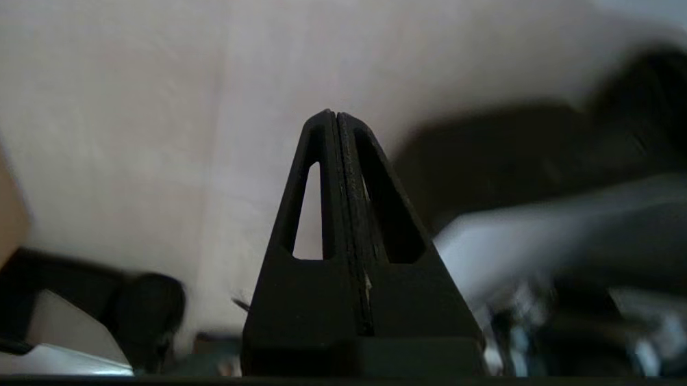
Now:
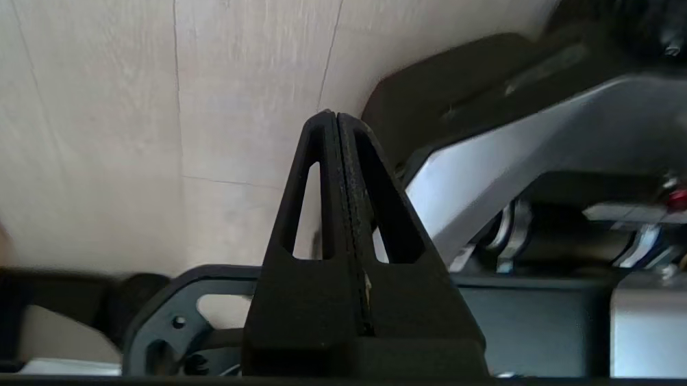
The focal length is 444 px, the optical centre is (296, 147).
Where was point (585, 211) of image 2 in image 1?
[615, 298]
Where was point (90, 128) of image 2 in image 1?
[125, 131]
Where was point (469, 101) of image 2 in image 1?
[509, 175]
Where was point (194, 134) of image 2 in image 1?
[225, 151]
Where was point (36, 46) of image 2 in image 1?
[86, 49]
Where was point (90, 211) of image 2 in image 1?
[113, 209]
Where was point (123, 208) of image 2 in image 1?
[146, 210]
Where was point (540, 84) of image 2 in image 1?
[586, 173]
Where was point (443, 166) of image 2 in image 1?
[474, 237]
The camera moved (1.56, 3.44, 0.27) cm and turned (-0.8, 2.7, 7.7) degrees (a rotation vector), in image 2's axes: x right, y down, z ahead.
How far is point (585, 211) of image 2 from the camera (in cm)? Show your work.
Same point in image 1: (615, 298)
Lens distortion: small
With the camera's turn undone = (615, 298) rotated by (0.8, -2.7, -7.7) degrees = (599, 245)
Shift in y = 245 − 211 = 34 px
Pixels from centre = 245 − 147 = 98 px
Depth = (focal length × move down − pixels from centre × move ahead) / shift = (444 × 3.44 − 98 × 0.27) / 34 = (1527.36 − 26.46) / 34 = 1500.9 / 34 = 44.1 cm
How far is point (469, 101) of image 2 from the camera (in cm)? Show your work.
Same point in image 1: (509, 175)
Lens distortion: small
With the camera's turn undone = (509, 175) rotated by (0.8, -2.7, -7.7) degrees = (485, 141)
Shift in y = 141 − 101 = 40 px
Pixels from centre = 141 − 147 = -6 px
Depth = (focal length × move down − pixels from centre × move ahead) / shift = (444 × 3.44 − (-6) × 0.27) / 40 = (1527.36 − (-1.62)) / 40 = 1528.98 / 40 = 38.2 cm
